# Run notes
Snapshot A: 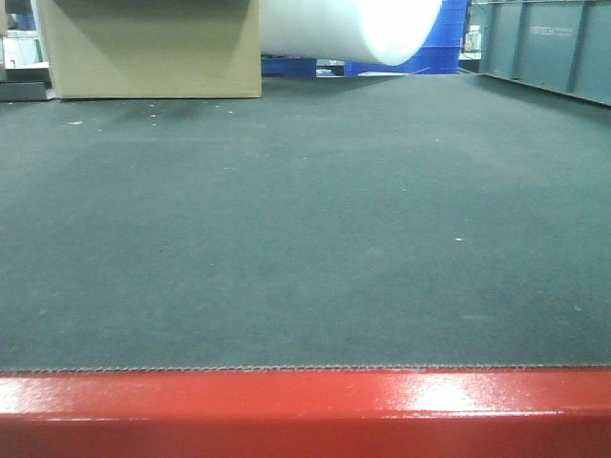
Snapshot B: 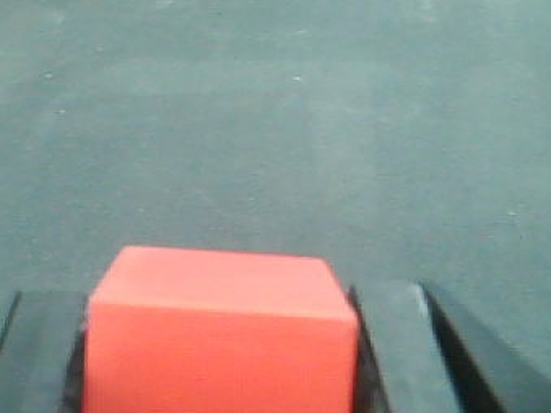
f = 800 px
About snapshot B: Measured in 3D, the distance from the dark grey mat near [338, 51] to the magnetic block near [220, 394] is seventy-one centimetres.
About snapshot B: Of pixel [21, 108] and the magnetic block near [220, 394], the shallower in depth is the magnetic block near [220, 394].
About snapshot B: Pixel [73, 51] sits seventy-nine centimetres from the camera.
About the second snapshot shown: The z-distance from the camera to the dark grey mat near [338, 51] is seventy-eight centimetres.
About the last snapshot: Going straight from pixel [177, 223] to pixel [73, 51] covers thirty centimetres.
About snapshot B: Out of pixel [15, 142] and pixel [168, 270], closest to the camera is pixel [168, 270].
